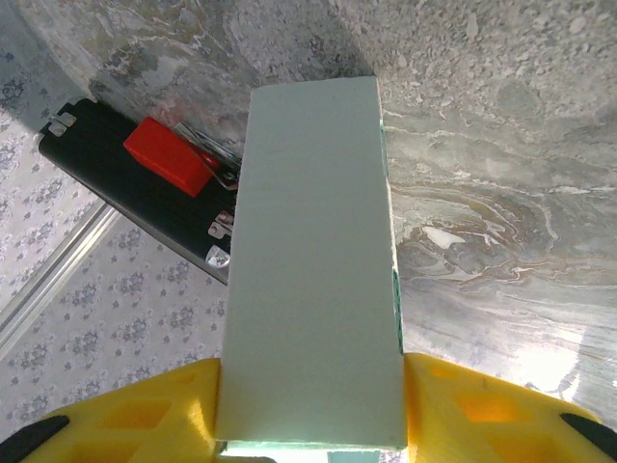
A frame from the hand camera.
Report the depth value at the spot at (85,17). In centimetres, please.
It's about 20.1 cm away.
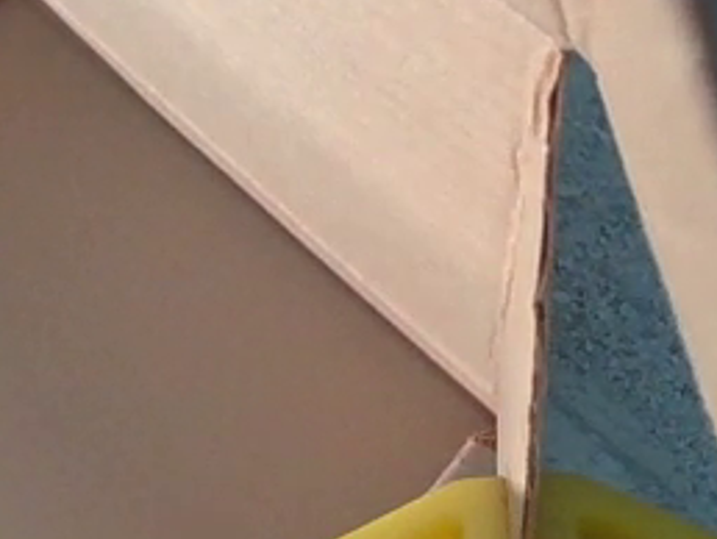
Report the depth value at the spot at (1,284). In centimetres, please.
It's about 23.7 cm away.
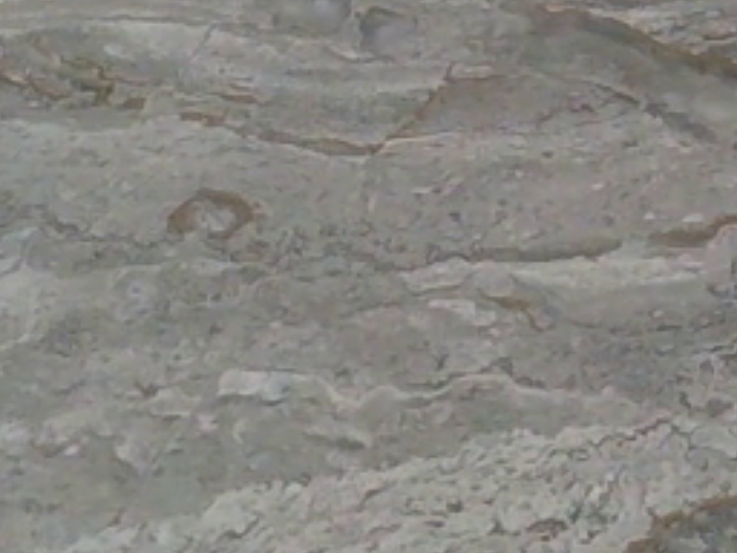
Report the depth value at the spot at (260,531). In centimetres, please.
It's about 17.3 cm away.
